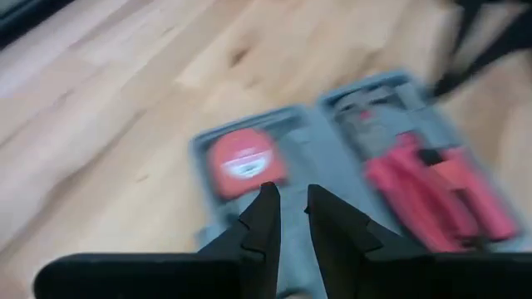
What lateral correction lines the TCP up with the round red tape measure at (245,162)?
left 3.1 centimeters
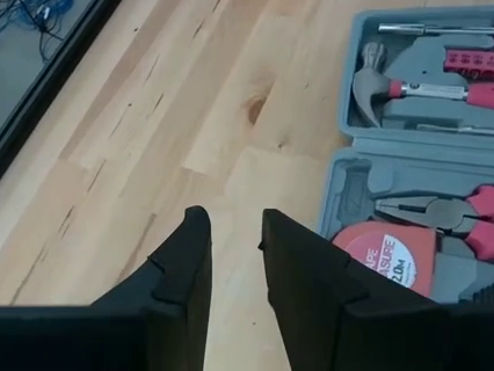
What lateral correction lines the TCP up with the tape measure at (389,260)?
right 9.5 centimeters
